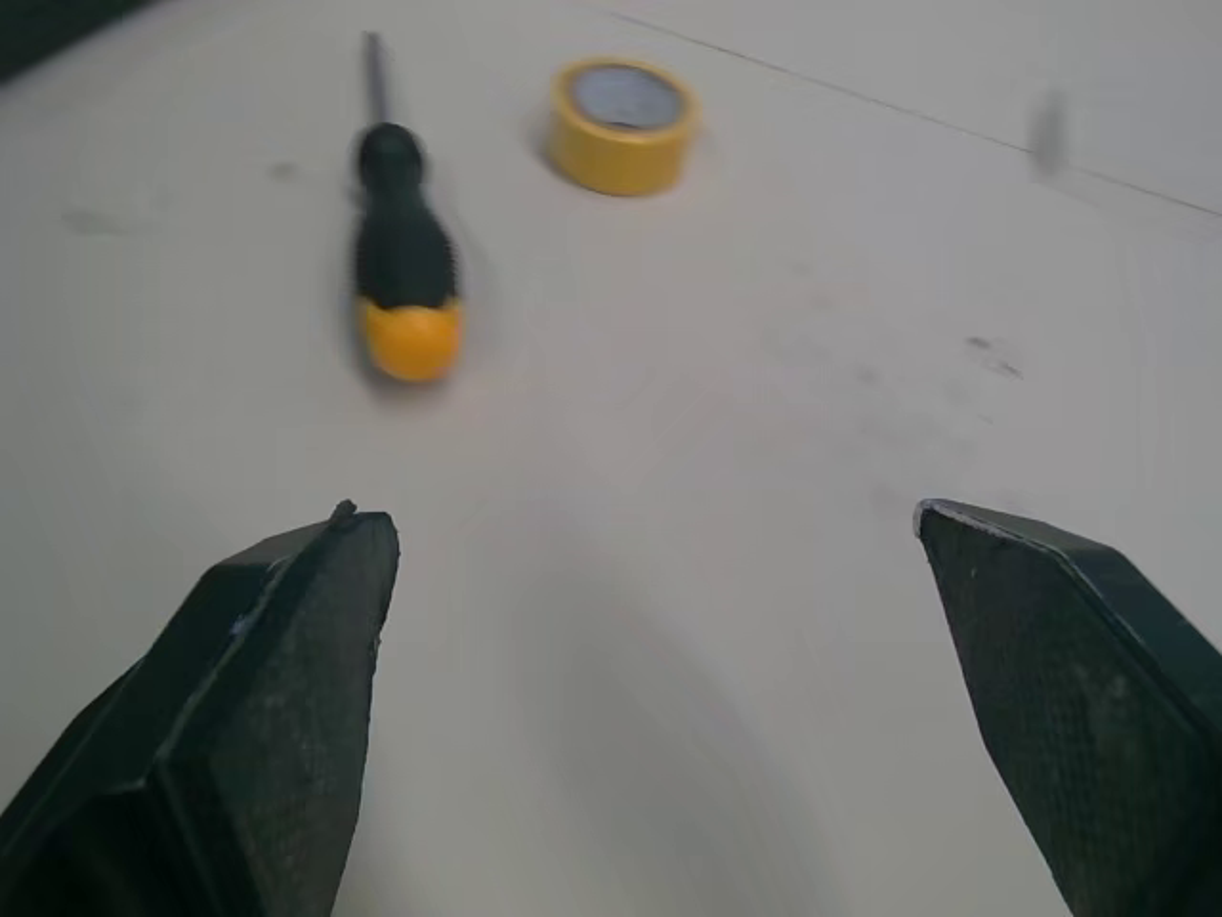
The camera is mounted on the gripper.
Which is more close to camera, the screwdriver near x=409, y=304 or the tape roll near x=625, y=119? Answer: The screwdriver
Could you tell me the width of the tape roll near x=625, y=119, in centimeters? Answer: 4.5 cm
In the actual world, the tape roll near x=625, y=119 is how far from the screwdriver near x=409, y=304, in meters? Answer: 0.109 m
